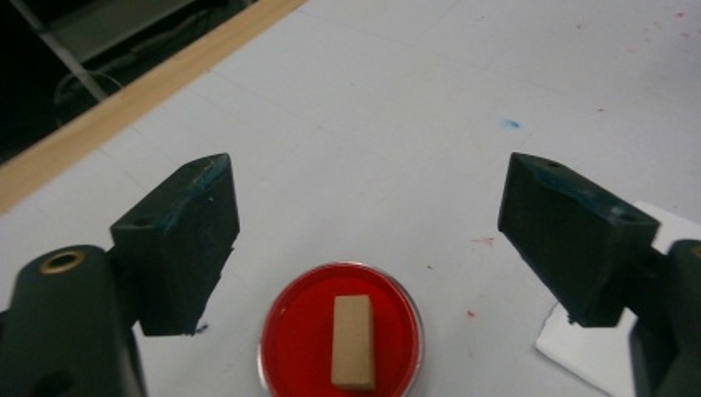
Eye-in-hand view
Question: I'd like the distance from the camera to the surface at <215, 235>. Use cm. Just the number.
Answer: 9.1

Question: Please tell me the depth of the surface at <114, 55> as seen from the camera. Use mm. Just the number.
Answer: 1385

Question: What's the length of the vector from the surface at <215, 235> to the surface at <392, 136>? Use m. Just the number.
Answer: 0.187

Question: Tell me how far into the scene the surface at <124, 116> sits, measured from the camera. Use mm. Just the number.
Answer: 350

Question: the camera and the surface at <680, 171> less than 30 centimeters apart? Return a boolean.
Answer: True

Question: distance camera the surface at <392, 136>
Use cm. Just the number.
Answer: 25.9

